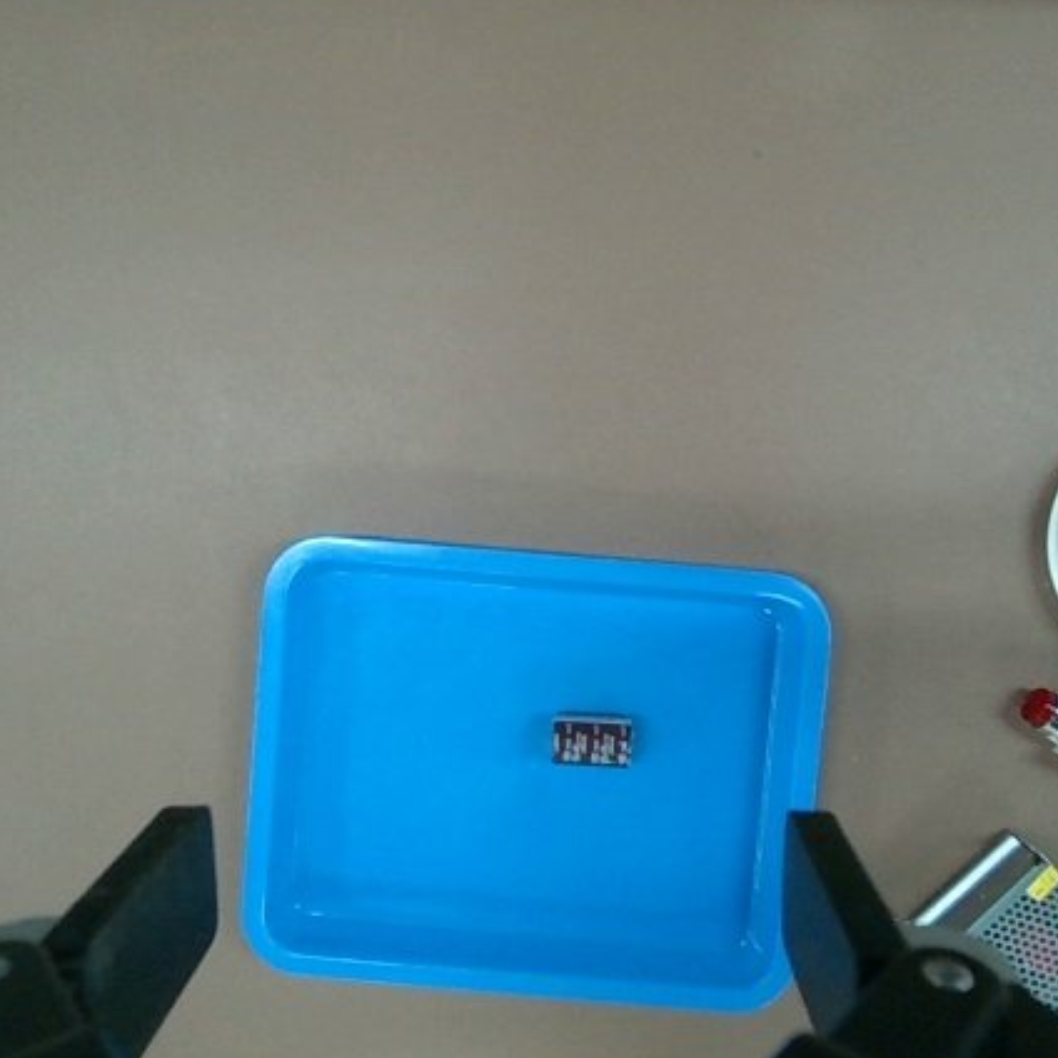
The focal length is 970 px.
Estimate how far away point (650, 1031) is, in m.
0.606
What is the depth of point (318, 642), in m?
0.591
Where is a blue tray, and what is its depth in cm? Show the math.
Pixel: (427, 852)
Edge pixels: (256, 751), (811, 797)
Size in pixels = sqrt((811 - 256)^2 + (797 - 751)^2) = 557 px
Real size: about 33.0 cm
Distance from the camera = focal length * real size / size in pixels = 970 * 33.0 / 557 = 57.5 cm
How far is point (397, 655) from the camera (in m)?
0.595
